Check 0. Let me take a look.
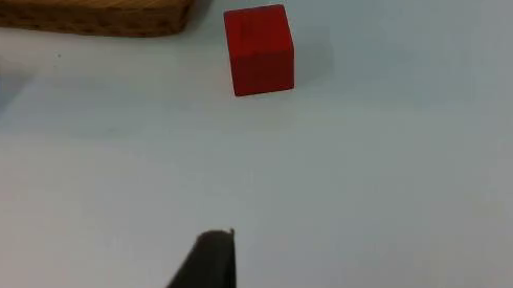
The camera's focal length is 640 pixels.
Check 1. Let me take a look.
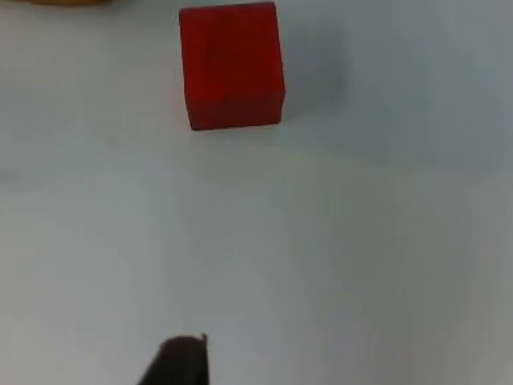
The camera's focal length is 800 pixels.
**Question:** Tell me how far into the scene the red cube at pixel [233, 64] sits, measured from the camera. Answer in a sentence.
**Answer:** It's 38.8 cm away.

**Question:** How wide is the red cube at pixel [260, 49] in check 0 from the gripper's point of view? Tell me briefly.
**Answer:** About 4.8 cm.

